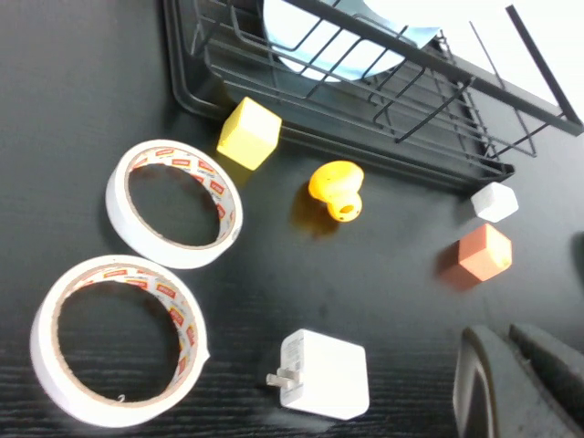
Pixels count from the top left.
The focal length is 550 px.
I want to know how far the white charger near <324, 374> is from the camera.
362 mm
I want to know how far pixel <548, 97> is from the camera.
1044 mm
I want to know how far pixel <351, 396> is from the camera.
366 mm
